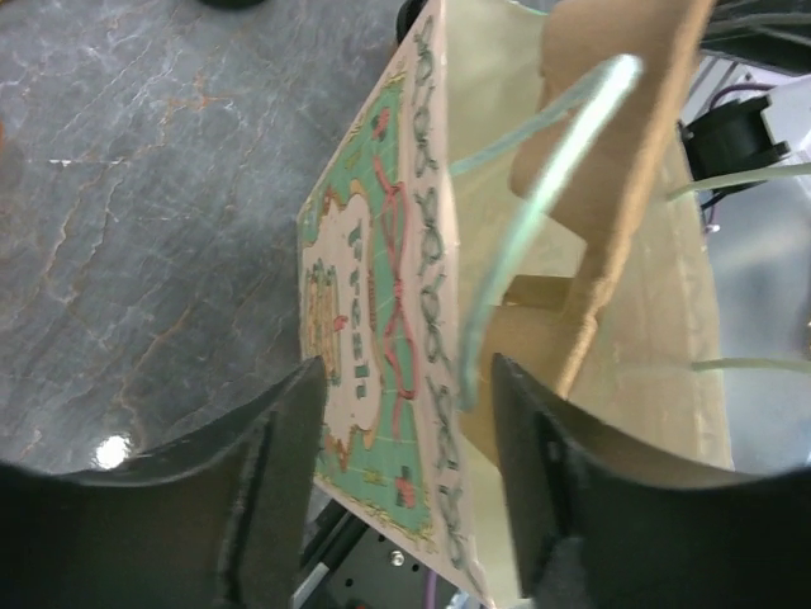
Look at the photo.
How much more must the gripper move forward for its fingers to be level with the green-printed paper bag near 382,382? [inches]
Estimated 0.9 inches.
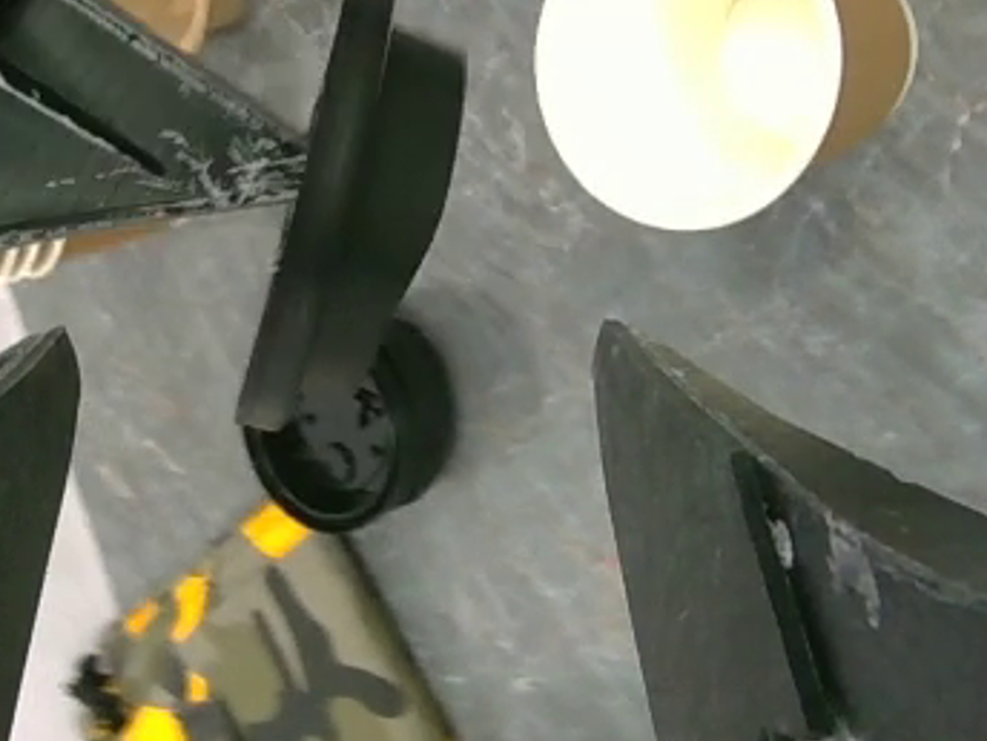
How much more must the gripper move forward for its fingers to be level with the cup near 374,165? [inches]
Estimated 1.4 inches.
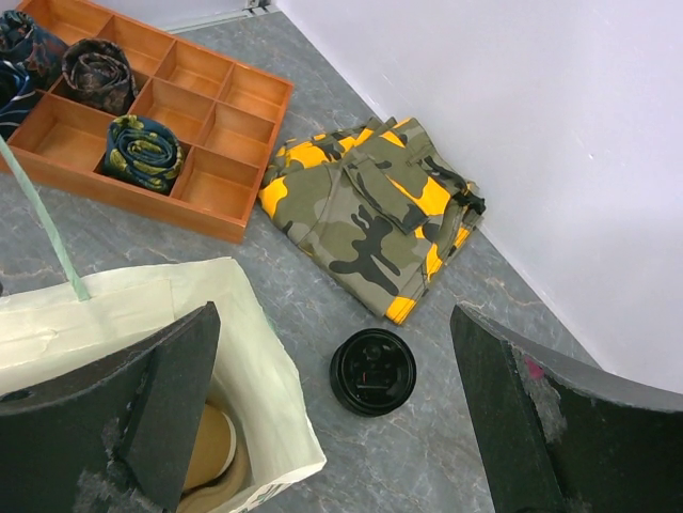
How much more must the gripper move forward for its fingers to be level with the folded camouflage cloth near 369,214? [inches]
Estimated 12.9 inches.
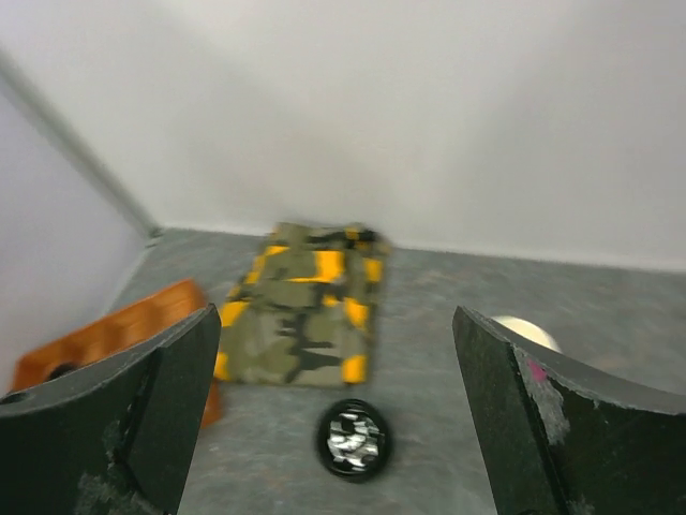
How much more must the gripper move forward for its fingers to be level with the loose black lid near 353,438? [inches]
Estimated 3.3 inches.
